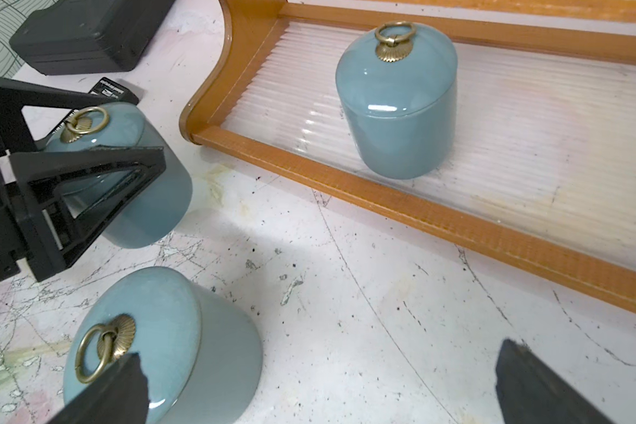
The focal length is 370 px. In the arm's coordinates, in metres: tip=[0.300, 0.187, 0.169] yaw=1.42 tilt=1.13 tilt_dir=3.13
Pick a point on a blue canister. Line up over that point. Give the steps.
Blue canister: at (397, 68)
Where the gripper would land: (392, 418)
Error right in the image ~ 0.033 m
Error up in the image ~ 0.152 m
Image right, in the arm's axes = (cos(yaw), sin(yaw)) = (cos(1.42), sin(1.42)) = (0.150, 0.989)
Image up, in the arm's axes = (-sin(yaw), cos(yaw)) = (-0.989, 0.150)
Move = error right * image right + error up * image up = 0.033 * (0.150, 0.989) + 0.152 * (-0.989, 0.150) = (-0.145, 0.055) m
Goal = tip + move = (0.300, 0.187) + (-0.145, 0.055) = (0.155, 0.242) m
Distance to move = sqrt((-0.145)**2 + 0.055**2) = 0.155 m
Already lined up (within 0.02 m)? 0.155 >= 0.02, so no
